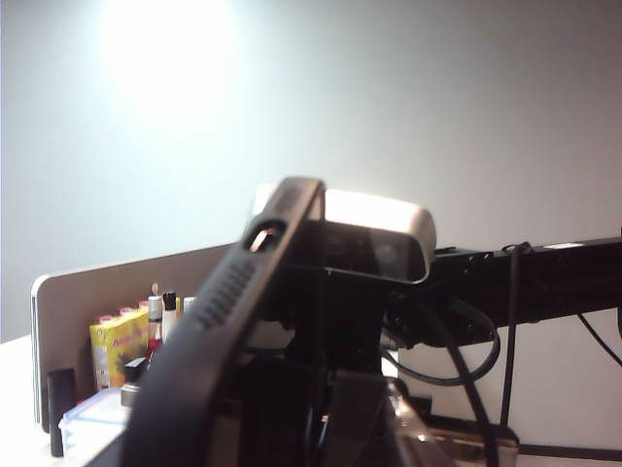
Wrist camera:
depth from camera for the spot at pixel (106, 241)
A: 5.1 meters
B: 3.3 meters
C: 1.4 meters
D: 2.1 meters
D
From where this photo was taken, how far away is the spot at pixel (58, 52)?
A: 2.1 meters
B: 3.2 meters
A
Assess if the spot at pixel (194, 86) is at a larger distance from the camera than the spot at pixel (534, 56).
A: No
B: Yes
B
